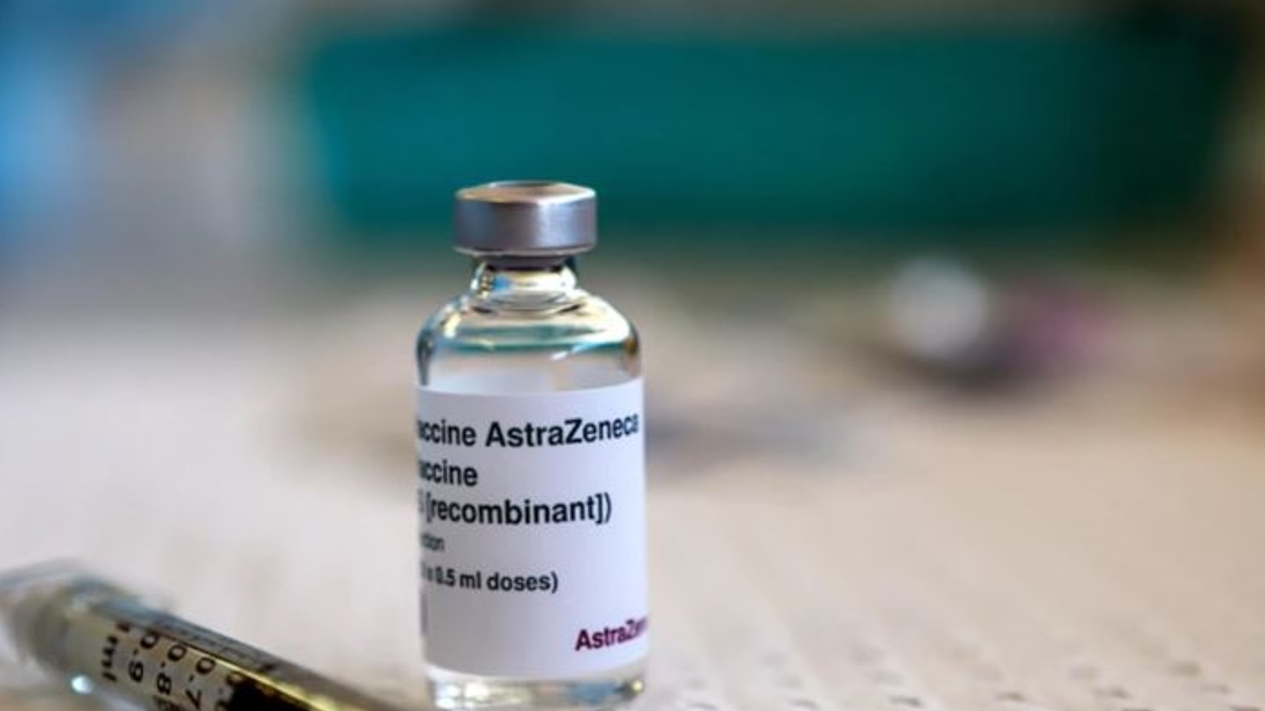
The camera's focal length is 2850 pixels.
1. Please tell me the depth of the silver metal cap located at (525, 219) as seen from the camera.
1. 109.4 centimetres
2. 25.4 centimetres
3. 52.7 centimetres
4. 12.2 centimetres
2
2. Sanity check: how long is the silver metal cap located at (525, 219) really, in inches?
0.5 inches
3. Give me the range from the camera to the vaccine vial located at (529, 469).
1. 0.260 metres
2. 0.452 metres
1
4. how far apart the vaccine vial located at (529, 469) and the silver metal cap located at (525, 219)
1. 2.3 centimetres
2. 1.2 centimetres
1
